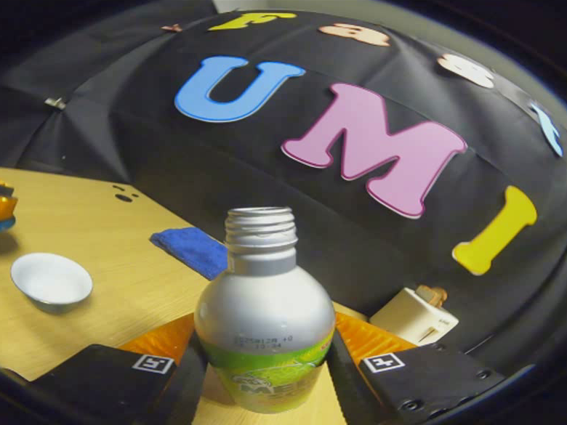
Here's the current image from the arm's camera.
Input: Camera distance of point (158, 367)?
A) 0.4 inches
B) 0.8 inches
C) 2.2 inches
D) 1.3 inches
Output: C
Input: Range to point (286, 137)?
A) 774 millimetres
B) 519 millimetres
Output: B
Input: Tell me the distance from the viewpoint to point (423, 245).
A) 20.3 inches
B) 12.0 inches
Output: A
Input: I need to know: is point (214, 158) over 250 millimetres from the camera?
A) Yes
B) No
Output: A
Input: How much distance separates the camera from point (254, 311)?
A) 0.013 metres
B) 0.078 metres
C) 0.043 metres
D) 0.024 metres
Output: B
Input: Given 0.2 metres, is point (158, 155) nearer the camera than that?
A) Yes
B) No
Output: B
